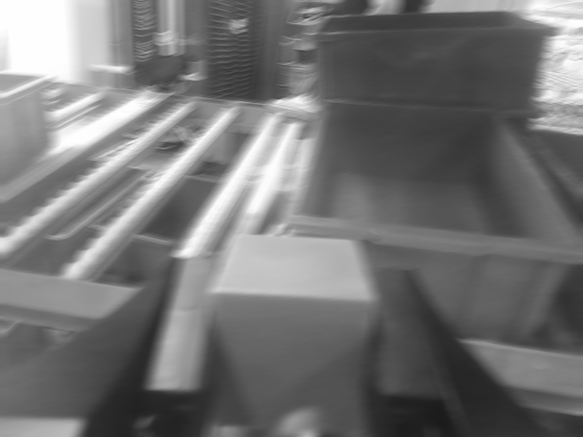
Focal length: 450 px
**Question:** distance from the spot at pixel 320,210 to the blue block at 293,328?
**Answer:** It comes to 27.2 in.

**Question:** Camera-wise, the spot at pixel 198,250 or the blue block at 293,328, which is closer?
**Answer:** The closer one is the blue block at 293,328.

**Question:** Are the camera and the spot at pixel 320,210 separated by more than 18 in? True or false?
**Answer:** true

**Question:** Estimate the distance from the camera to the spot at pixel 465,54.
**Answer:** I'd estimate 32.7 in.

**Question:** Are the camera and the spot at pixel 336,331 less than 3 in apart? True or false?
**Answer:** false

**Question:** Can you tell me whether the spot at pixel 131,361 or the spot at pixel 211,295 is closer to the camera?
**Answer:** The spot at pixel 131,361 is nearer.

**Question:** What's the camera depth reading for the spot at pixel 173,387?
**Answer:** I'd say 3.0 in.

